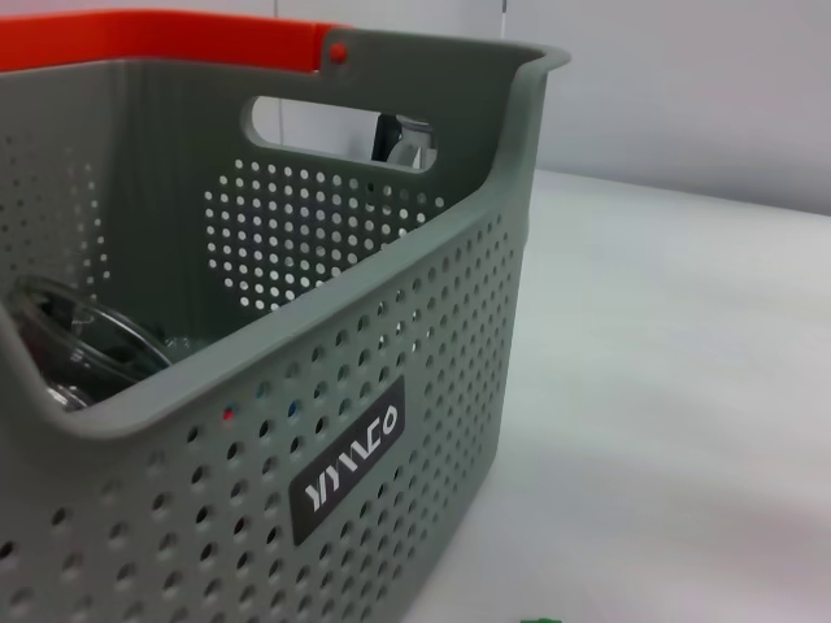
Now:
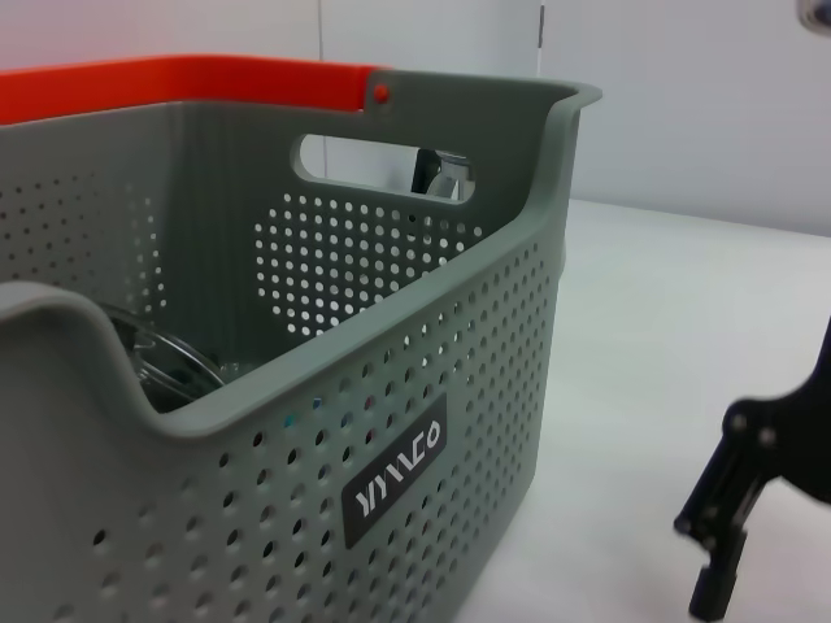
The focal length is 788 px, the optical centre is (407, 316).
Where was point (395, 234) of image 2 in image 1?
[353, 203]
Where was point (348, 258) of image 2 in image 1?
[304, 229]
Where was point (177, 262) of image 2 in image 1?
[121, 231]
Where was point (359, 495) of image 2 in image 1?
[308, 488]
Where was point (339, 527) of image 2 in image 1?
[287, 523]
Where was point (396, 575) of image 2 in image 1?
[350, 569]
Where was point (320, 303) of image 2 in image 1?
[274, 275]
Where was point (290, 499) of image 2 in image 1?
[230, 497]
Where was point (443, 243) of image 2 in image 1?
[403, 213]
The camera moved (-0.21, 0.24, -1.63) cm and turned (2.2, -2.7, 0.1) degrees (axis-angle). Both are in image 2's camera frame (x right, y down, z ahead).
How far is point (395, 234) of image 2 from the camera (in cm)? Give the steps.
In image 1: (353, 203)
Lens distortion: small
Without the rotation = (353, 203) rotated by (-2.2, 2.7, -0.1) degrees = (390, 234)
Parallax in x = 390 − 395 = -5 px, too small to triangulate
Estimated depth ≈ 43.0 cm
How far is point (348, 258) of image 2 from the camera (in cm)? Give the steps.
In image 1: (304, 229)
Lens distortion: small
Without the rotation = (304, 229) rotated by (-2.2, 2.7, -0.1) degrees = (342, 260)
Parallax in x = 342 − 348 = -6 px, too small to triangulate
Estimated depth ≈ 44.9 cm
